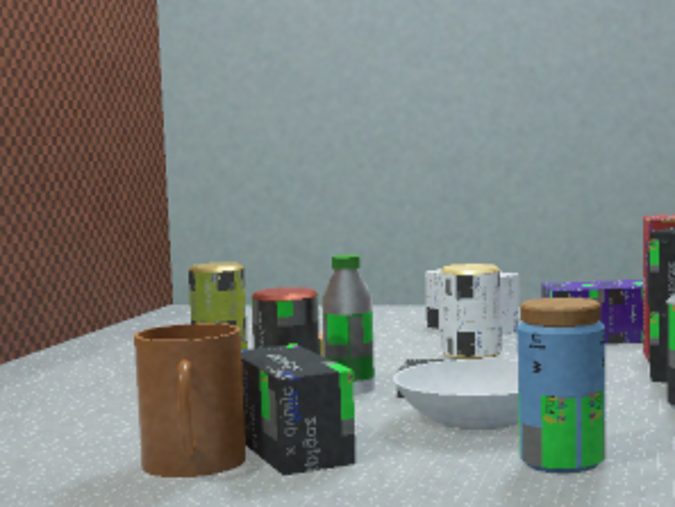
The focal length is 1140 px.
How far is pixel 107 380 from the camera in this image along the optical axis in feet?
4.447

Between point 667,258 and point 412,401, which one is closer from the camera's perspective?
point 412,401

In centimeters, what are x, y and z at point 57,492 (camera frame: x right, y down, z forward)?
(-21.9, 18.9, 92.9)

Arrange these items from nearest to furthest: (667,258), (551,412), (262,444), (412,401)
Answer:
(551,412), (262,444), (412,401), (667,258)

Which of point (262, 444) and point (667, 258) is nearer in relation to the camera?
point (262, 444)

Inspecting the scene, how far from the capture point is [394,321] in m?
1.697

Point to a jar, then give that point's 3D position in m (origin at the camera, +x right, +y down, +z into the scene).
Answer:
(562, 385), at (0.178, 0.104, 0.892)

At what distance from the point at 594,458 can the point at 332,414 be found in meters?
0.217

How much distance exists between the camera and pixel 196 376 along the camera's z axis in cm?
94.3

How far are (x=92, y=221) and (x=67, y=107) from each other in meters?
0.170

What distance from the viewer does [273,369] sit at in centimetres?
97.1

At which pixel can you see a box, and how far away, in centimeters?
[298,410], 94.0 centimeters

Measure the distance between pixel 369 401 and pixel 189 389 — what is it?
1.044 ft

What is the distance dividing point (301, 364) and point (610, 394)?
36.9 centimetres

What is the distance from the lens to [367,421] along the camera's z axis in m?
1.106

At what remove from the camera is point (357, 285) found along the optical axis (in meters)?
1.221

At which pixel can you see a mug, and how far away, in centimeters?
[189,399], 91.1 centimeters

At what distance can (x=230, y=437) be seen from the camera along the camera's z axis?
96.4 cm

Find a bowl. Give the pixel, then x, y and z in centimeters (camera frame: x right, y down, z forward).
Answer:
[467,383], at (13.1, 13.2, 115.5)

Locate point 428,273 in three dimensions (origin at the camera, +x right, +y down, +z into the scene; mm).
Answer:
(129, 29, 1623)

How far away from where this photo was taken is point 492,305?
54.44 inches
